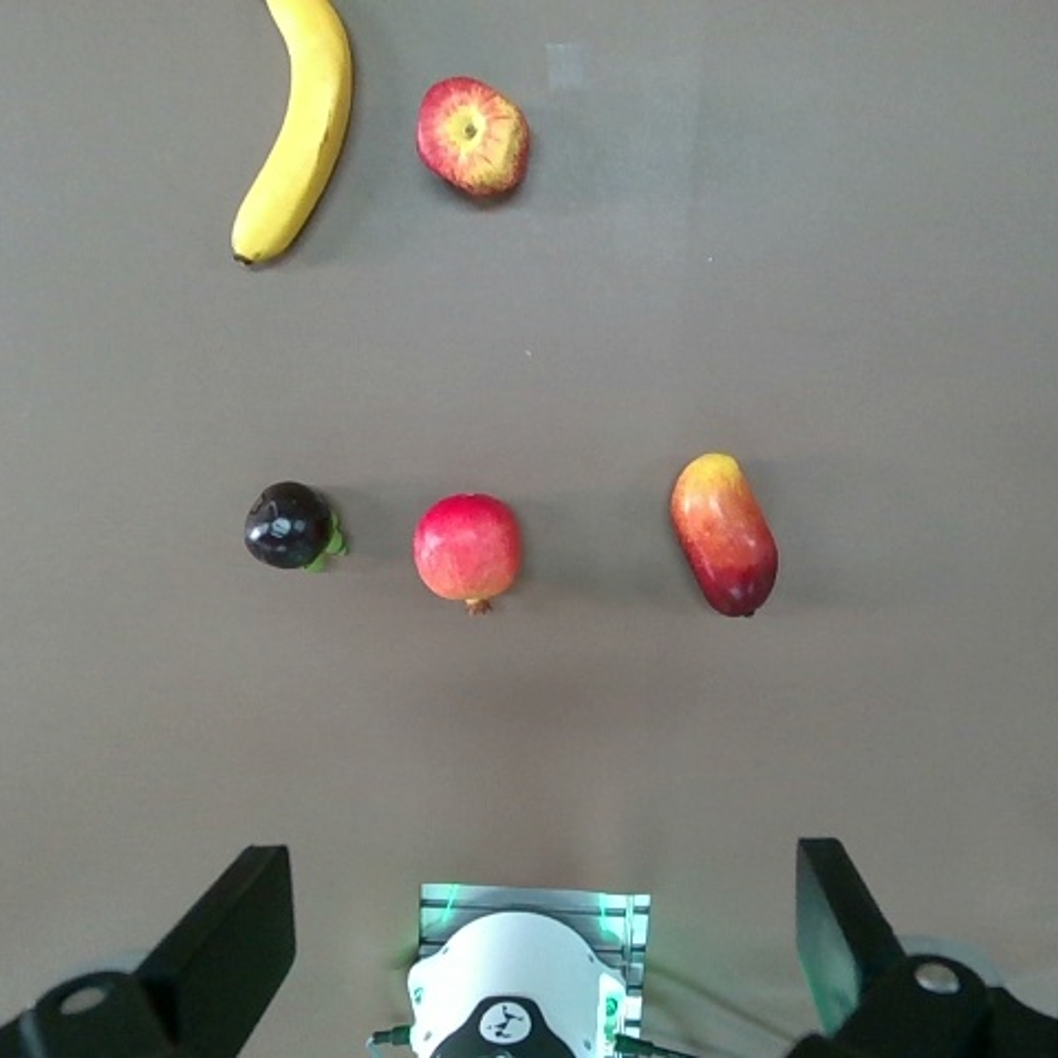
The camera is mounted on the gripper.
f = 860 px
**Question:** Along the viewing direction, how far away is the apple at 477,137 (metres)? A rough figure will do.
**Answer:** 0.53 metres

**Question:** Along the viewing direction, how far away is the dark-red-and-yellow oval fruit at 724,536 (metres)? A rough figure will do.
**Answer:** 0.60 metres

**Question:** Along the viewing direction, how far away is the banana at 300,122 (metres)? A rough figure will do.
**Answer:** 0.55 metres

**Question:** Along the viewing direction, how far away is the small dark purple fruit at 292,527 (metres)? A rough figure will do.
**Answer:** 0.60 metres

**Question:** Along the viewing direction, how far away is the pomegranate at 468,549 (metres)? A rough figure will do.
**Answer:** 0.59 metres

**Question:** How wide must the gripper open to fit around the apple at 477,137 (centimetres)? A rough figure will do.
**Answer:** 7 centimetres

